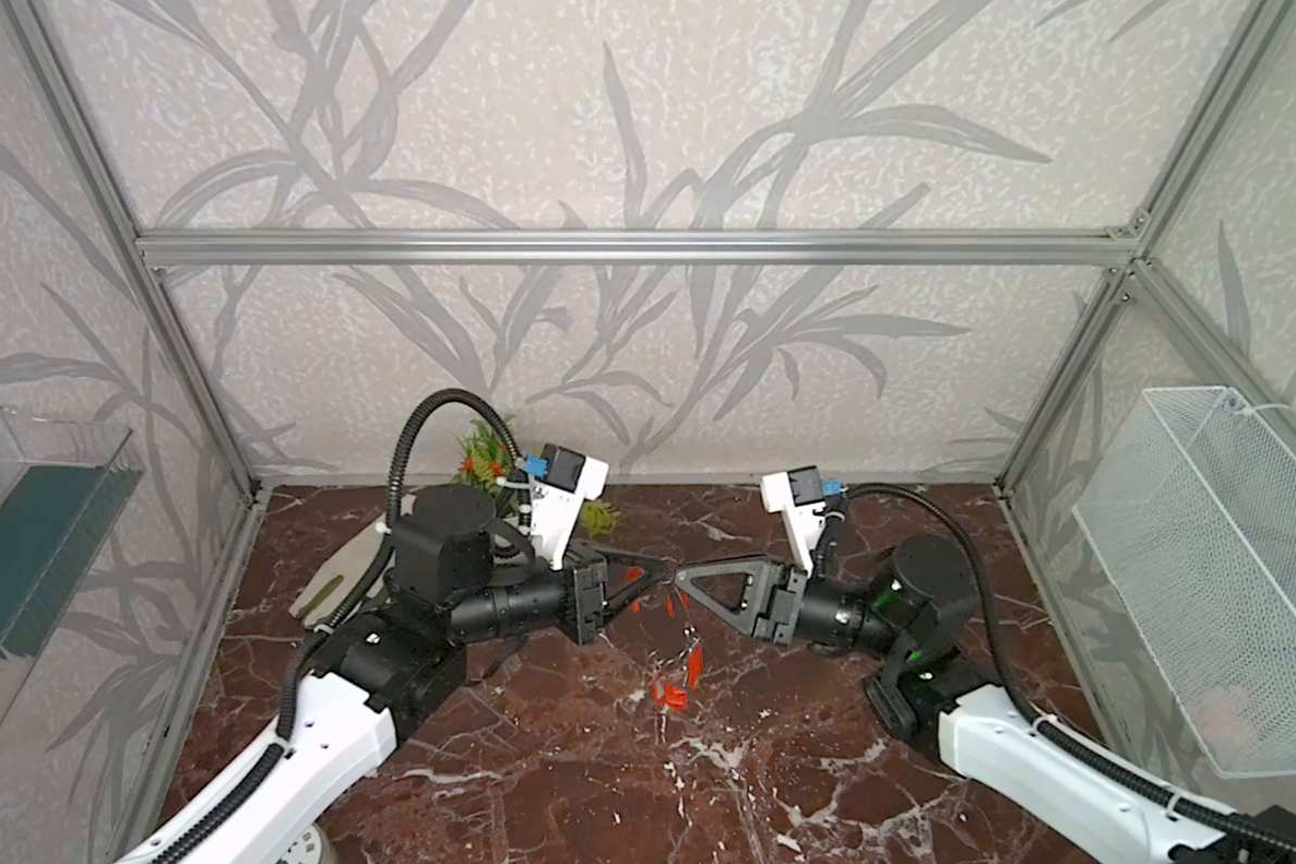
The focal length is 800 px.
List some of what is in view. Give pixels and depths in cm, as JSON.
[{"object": "white wire mesh basket", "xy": [1286, 637], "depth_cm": 64.1}, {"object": "aluminium frame", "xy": [1131, 253], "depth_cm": 96.7}]
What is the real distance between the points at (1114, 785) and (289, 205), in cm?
98.8
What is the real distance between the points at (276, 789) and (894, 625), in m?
0.457
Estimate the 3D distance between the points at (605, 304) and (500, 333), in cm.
14.8
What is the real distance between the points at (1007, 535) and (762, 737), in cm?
52.9
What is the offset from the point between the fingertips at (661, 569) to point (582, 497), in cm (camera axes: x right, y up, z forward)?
-6.5, 5.7, -5.9
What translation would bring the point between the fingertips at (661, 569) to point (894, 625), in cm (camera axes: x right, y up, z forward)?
17.9, -4.3, -4.7
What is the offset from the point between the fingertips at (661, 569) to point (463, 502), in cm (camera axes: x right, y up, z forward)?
-14.7, 4.9, -11.8
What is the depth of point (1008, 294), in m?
1.051
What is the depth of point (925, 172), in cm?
93.0
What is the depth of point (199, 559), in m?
1.165
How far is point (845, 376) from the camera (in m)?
1.152
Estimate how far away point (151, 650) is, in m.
1.035
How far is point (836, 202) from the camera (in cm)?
96.0
